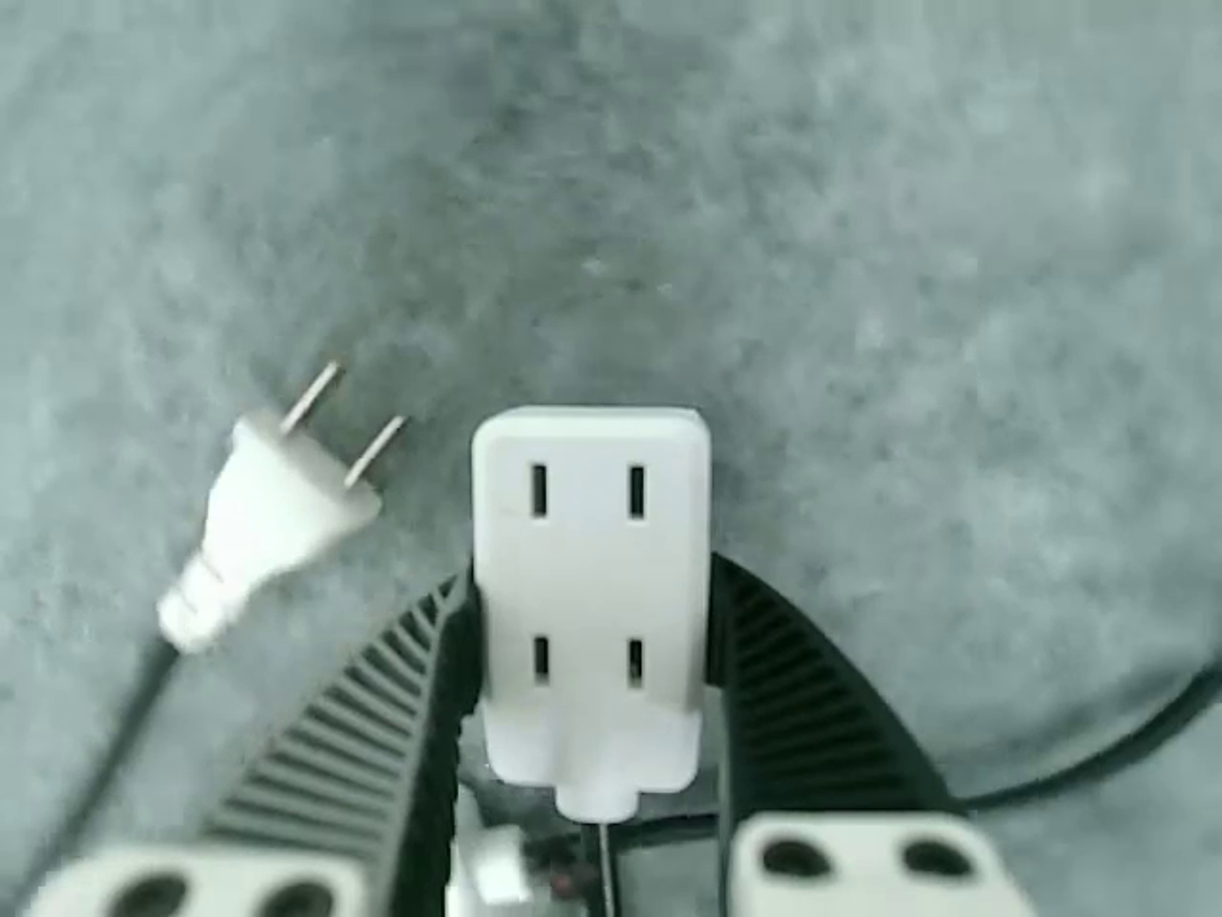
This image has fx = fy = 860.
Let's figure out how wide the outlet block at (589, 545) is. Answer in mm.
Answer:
30 mm
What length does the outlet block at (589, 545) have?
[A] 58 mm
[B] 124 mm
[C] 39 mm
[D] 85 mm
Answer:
[A]
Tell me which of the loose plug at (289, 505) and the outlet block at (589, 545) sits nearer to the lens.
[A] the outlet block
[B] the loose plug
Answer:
[A]
